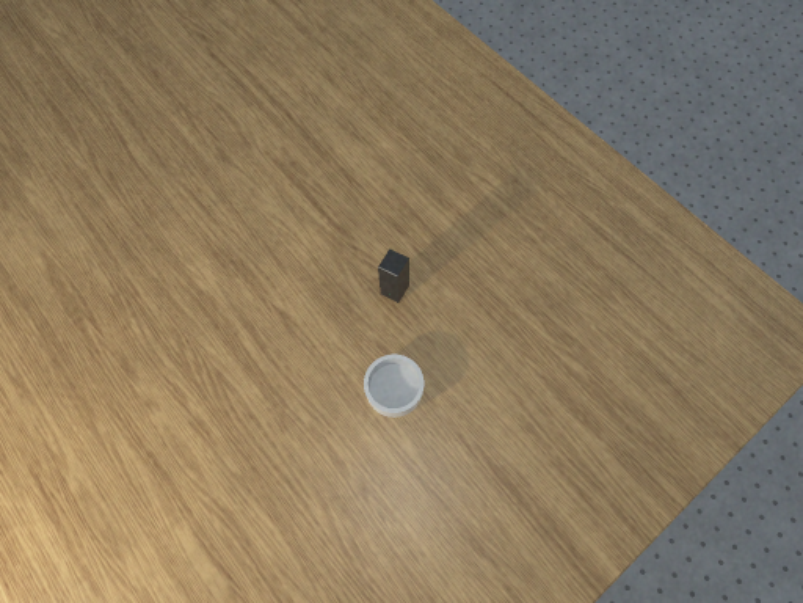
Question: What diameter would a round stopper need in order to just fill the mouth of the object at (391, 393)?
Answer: 5 centimeters

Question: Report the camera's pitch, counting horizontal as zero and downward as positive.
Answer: 66°

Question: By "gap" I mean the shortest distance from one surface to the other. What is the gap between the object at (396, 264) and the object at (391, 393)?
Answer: 6 centimeters

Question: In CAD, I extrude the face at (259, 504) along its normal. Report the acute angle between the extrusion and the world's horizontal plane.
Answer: 90°

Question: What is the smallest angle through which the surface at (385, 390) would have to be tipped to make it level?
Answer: 0°

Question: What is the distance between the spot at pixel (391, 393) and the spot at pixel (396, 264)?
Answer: 12 centimeters

